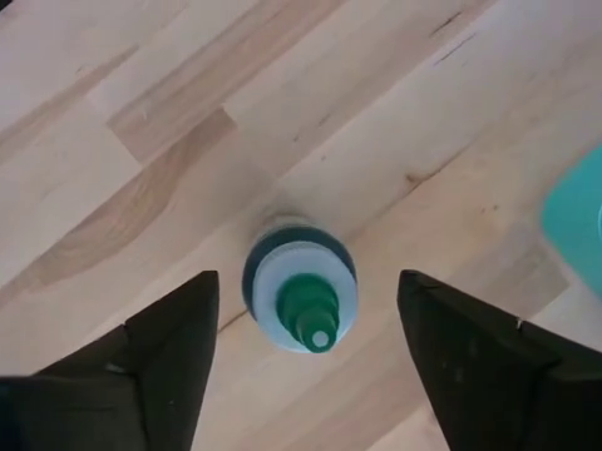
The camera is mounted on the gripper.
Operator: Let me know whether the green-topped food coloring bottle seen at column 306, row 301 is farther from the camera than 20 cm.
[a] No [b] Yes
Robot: a
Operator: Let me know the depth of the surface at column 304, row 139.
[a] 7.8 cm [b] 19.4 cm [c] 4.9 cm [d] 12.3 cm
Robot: b
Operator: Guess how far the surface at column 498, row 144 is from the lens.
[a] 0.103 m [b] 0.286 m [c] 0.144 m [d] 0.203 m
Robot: d
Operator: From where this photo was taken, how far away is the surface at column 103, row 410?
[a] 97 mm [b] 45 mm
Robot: b
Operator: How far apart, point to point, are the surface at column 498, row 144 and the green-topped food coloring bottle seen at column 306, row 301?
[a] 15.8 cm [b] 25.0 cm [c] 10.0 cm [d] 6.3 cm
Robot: a
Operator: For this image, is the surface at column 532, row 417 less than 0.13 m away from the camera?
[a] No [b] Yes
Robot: b
